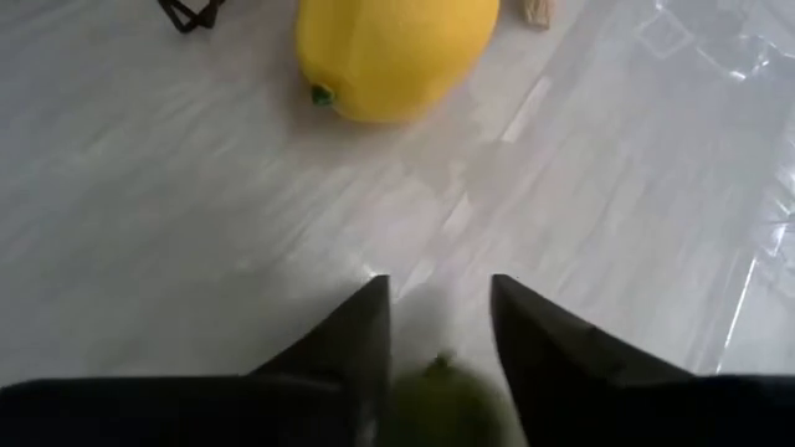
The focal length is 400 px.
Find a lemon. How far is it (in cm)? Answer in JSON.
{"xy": [395, 54], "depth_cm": 10.1}
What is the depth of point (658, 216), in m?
0.173
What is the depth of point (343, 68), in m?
0.103
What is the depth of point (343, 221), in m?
0.128
